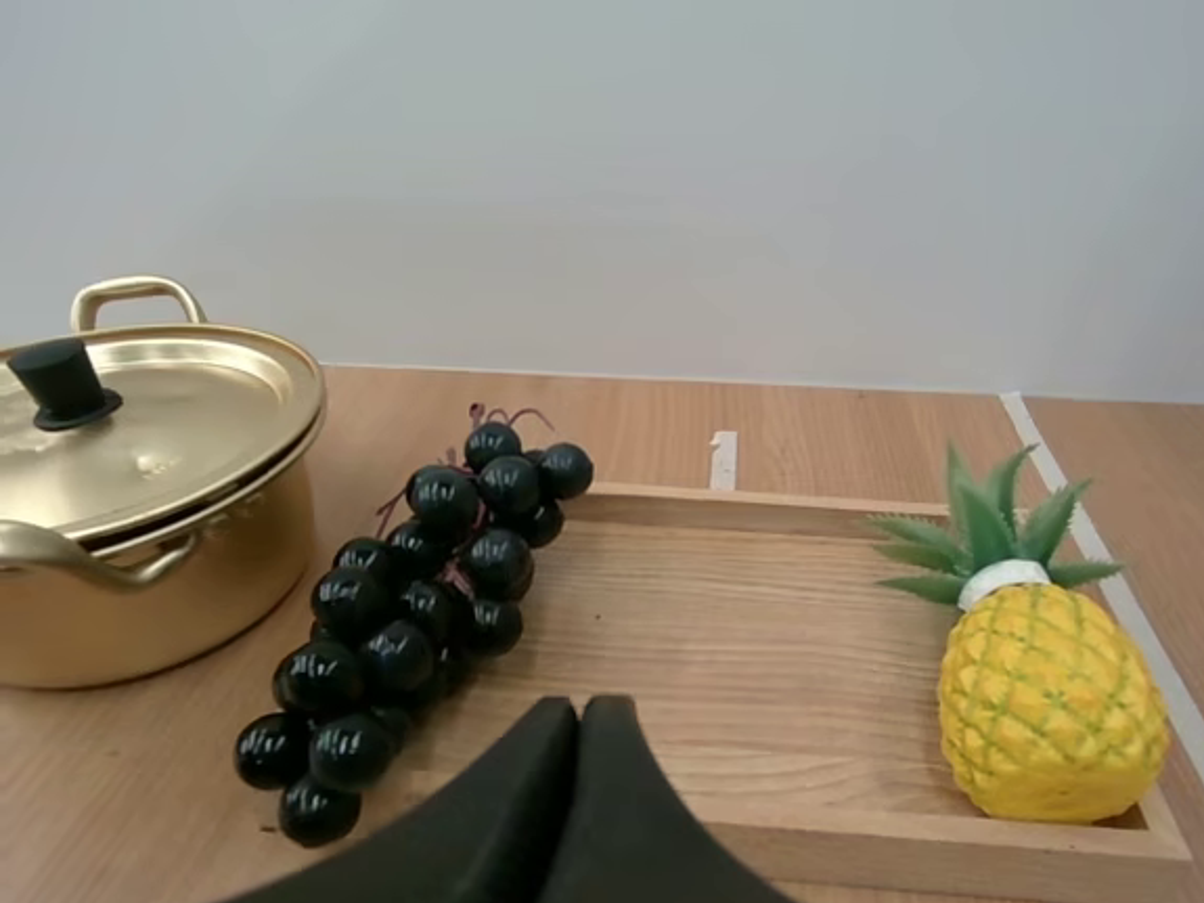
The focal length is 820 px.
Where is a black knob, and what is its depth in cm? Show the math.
Position in the image: (57, 376)
Edges: (47, 342), (84, 425)
Size in pixels = sqrt((84 - 47)**2 + (425 - 342)**2) = 91 px
True size ~ 3.0 cm
Depth = focal length * true size / size in pixels = 820 * 3.0 / 91 = 27.0 cm
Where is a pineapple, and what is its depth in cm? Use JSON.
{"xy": [1054, 732], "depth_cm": 20.2}
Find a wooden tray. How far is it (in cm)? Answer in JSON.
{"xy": [779, 675], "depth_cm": 28.4}
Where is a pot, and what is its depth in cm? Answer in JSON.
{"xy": [155, 491], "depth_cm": 26.5}
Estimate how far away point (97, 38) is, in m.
0.400
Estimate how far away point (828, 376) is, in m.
0.477
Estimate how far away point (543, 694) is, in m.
0.276
